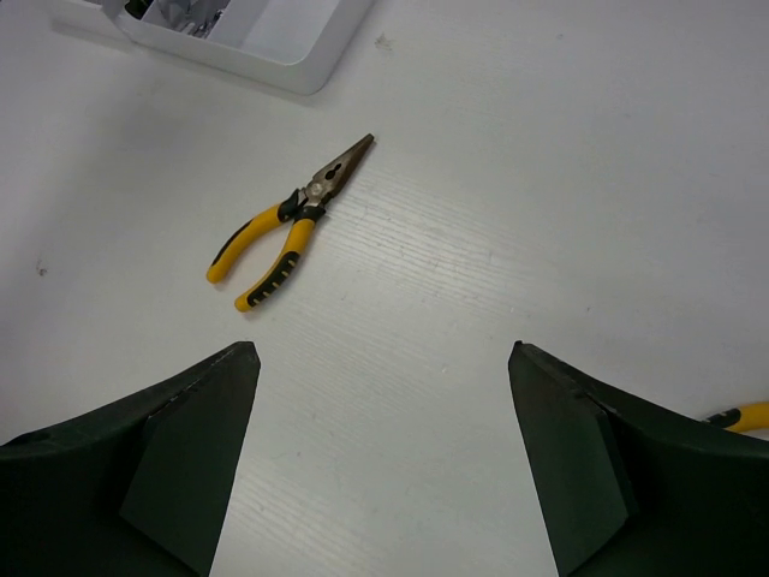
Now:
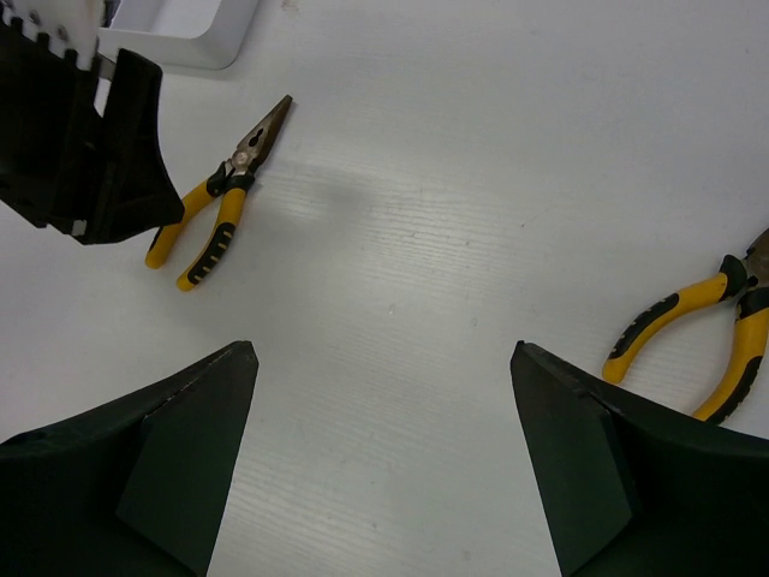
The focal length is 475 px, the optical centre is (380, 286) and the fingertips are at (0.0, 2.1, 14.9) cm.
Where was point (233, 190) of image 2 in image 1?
[303, 220]
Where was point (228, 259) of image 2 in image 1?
[290, 288]
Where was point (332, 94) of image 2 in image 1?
[413, 139]
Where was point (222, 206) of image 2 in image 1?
[291, 234]
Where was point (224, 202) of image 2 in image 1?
[292, 231]
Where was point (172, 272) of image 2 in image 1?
[231, 291]
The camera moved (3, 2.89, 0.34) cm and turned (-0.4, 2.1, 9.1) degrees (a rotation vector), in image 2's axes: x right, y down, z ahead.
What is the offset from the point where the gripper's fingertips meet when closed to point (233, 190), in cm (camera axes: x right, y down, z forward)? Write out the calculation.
Same point in image 1: (303, 220)
Lens distortion: small
Corrected for the turn = (303, 220) rotated by (0.4, -2.1, -9.1) degrees = (275, 231)
Disparity in x = 275 - 233 = 42 px
Pixels from centre = 275 - 380 = -105 px
Depth = (focal length * move right - pixels from centre * move ahead) / disparity = (475 * 3 - (-105) * 0.34) / 42 = (1425 - (-35.7)) / 42 = 1460.7 / 42 = 34.8 cm
Right of the camera = (x - centre x) * depth / focal length = (233 - 380) * 34.8 / 475 = -10.8 cm
Down from the camera = (y - centre y) * depth / focal length = (190 - 286) * 34.8 / 475 = -7.0 cm
Offset = (right, down, depth) - fingertips = (-10.8, -7.0, 34.8) - (0.0, 2.1, 14.9) = (-10.8, -9.1, 19.9) cm
Between the fingers? no
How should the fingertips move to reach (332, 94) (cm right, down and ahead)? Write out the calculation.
Same point in image 1: (413, 139)
Lens distortion: small
Corrected for the turn = (413, 139) rotated by (0.4, -2.1, -9.1) degrees = (372, 134)
Disparity in x = 372 - 332 = 40 px
Pixels from centre = 372 - 380 = -8 px
Depth = (focal length * move right - pixels from centre * move ahead) / disparity = (475 * 3 - (-8) * 0.34) / 40 = (1425 - (-2.72)) / 40 = 1427.72 / 40 = 35.7 cm
Right of the camera ≈ -3.6 cm
Down from the camera ≈ -14.6 cm
Offset = (right, down, depth) - fingertips = (-3.6, -14.6, 35.7) - (0.0, 2.1, 14.9) = (-3.6, -16.7, 20.8) cm
Between the fingers? no
